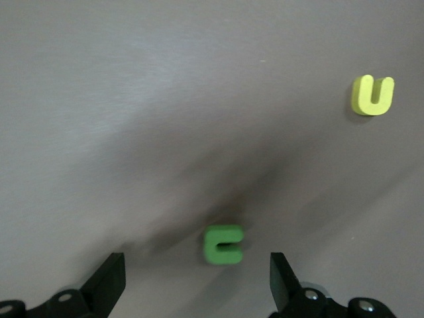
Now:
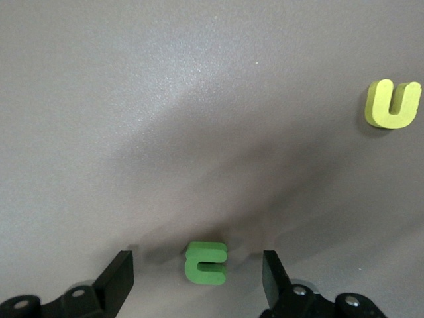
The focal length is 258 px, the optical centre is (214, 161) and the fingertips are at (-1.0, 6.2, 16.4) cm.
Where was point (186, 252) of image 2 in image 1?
[205, 235]
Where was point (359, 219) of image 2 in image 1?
[351, 194]
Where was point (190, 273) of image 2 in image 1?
[209, 255]
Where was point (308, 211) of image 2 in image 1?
[310, 190]
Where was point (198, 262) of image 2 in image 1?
[216, 243]
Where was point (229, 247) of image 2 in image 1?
[243, 227]
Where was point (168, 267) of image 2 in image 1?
[182, 253]
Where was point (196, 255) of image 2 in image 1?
[214, 237]
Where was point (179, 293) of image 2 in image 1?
[197, 275]
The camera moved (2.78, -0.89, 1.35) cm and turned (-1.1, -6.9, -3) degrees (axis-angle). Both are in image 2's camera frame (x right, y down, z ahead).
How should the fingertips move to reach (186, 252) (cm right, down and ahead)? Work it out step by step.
Match in image 1: (205, 235)
Lens distortion: small
Corrected for the turn = (205, 235) rotated by (1.1, 6.9, 3) degrees = (232, 230)
Parallax in x = 232 - 186 = 46 px
Pixels from centre = 232 - 214 = 18 px
Depth = (focal length * move right - pixels from centre * move ahead) / parallax = (258 * 2.78 - 18 * 1.35) / 46 = (717.24 - 24.3) / 46 = 692.94 / 46 = 15.1 cm
Right of the camera = (x - centre x) * depth / focal length = (186 - 214) * 15.1 / 258 = -1.6 cm
Down from the camera = (y - centre y) * depth / focal length = (252 - 161) * 15.1 / 258 = 5.3 cm
Offset = (right, down, depth) - fingertips = (-1.6, 5.3, 15.1) - (-1.0, 6.2, 16.4) = (-0.6, -0.9, -1.3) cm
Would the fingertips close on that exact spot? maybe
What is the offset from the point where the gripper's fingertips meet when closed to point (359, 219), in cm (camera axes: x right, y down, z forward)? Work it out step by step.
Match in image 1: (351, 194)
Lens distortion: small
Corrected for the turn = (351, 194) rotated by (1.1, 6.9, 3) degrees = (391, 200)
Parallax in x = 391 - 359 = 32 px
Pixels from centre = 391 - 214 = 177 px
Depth = (focal length * move right - pixels from centre * move ahead) / parallax = (258 * 2.78 - 177 * 1.35) / 32 = (717.24 - 238.95) / 32 = 478.29 / 32 = 14.9 cm
Right of the camera = (x - centre x) * depth / focal length = (359 - 214) * 14.9 / 258 = 8.4 cm
Down from the camera = (y - centre y) * depth / focal length = (219 - 161) * 14.9 / 258 = 3.3 cm
Offset = (right, down, depth) - fingertips = (8.4, 3.3, 14.9) - (-1.0, 6.2, 16.4) = (9.4, -2.9, -1.5) cm
Would the fingertips close on that exact spot? no
